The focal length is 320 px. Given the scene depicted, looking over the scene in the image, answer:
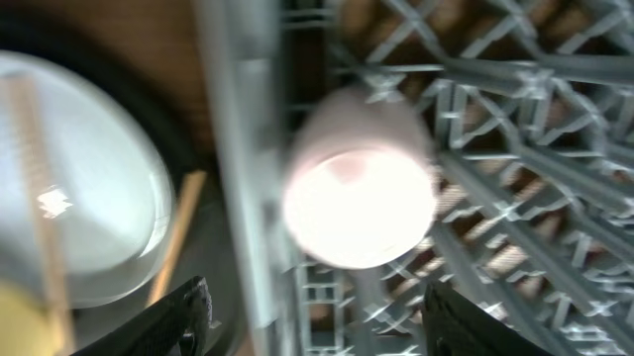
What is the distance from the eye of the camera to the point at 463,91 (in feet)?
0.623

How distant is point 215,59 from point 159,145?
13.3 centimetres

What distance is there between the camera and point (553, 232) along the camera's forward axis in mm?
231

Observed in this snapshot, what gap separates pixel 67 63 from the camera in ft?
0.613

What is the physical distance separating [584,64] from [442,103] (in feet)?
0.222

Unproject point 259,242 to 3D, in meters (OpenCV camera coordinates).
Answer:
(-0.023, 0.027, 0.135)

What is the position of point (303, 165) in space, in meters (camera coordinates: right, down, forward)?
(-0.004, -0.004, 0.119)

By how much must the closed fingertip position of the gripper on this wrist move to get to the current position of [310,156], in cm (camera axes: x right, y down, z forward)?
(-0.1, -4.2, 2.4)

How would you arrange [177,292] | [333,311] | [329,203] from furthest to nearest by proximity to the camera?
[333,311] → [329,203] → [177,292]

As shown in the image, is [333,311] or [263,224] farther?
[333,311]

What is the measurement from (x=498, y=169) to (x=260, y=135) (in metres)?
0.164

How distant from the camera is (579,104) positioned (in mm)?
188

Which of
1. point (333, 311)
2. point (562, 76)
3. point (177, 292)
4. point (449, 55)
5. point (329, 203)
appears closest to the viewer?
point (177, 292)

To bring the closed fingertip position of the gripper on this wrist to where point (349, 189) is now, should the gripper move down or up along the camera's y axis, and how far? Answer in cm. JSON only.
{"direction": "up", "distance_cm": 3.0}

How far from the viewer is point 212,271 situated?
0.263 meters

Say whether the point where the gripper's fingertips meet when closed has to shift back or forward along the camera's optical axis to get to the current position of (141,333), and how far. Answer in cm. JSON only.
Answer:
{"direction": "back", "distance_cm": 3.3}

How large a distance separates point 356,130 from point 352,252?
1.93 inches

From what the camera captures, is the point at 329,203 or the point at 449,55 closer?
the point at 329,203

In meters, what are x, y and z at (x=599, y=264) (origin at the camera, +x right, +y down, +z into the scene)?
(0.207, 0.063, 0.231)

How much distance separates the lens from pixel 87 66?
7.36 inches

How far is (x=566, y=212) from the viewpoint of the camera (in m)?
0.223

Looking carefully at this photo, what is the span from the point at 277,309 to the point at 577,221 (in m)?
0.212

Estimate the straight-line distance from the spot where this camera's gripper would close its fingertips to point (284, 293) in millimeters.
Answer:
93

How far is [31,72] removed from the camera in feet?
0.659

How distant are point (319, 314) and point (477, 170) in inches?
7.21

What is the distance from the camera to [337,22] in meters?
0.183

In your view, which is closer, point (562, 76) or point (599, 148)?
point (562, 76)
